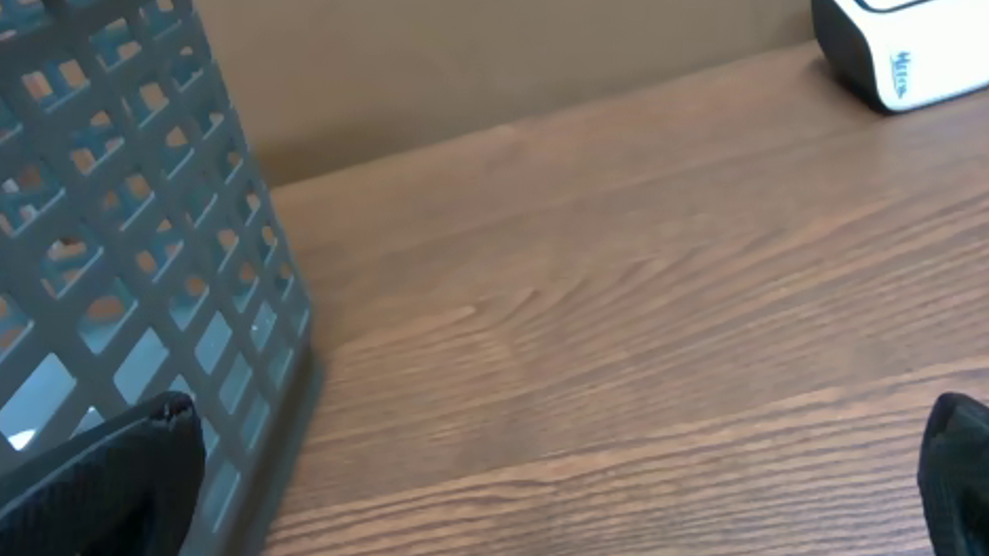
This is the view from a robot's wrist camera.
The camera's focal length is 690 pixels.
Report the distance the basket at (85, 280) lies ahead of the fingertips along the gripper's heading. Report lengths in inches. about 4.3 in
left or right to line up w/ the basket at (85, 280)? left
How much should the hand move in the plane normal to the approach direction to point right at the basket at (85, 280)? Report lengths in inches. 5.8 in left, then 1.9 in down
